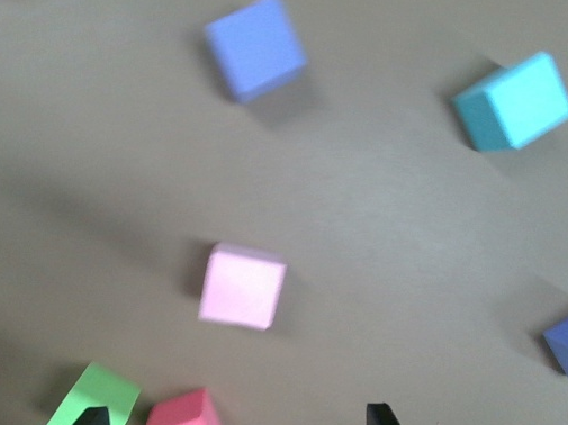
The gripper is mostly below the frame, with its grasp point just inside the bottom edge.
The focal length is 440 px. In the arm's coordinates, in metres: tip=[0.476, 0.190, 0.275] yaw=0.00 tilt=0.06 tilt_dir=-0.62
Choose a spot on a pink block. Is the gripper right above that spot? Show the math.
Pink block: pixel (242, 286)
Going straight down, the gripper lands at: (240, 281)
Error right in the image ≈ 0.001 m
Error up in the image ≈ -0.004 m
Image right, in the arm's axes = (cos(yaw), sin(yaw)) = (cos(0.00), sin(0.00)) = (1.000, 0.000)
Image up, in the arm's axes = (-sin(yaw), cos(yaw)) = (0.000, 1.000)
Move = error right * image right + error up * image up = 0.001 * (1.000, 0.000) + (-0.004) * (0.000, 1.000) = (0.001, -0.004) m
New position = tip + move = (0.476, 0.190) + (0.001, -0.004) = (0.477, 0.186) m
Distance to move = sqrt(0.001^2 + (-0.004)^2) = 0.004 m
Lined up (within 0.02 m)? 0.004 < 0.02, so yes
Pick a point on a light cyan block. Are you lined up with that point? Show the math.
Light cyan block: pixel (515, 101)
Going straight down, the gripper lands at: (240, 281)
Error right in the image ≈ 0.244 m
Error up in the image ≈ 0.154 m
Image right, in the arm's axes = (cos(yaw), sin(yaw)) = (cos(0.00), sin(0.00)) = (1.000, 0.000)
Image up, in the arm's axes = (-sin(yaw), cos(yaw)) = (0.000, 1.000)
Move = error right * image right + error up * image up = 0.244 * (1.000, 0.000) + 0.154 * (0.000, 1.000) = (0.244, 0.154) m
New position = tip + move = (0.476, 0.190) + (0.244, 0.154) = (0.720, 0.344) m
Distance to move = sqrt(0.244^2 + 0.154^2) = 0.289 m
Lined up (within 0.02 m)? 0.289 >= 0.02, so no
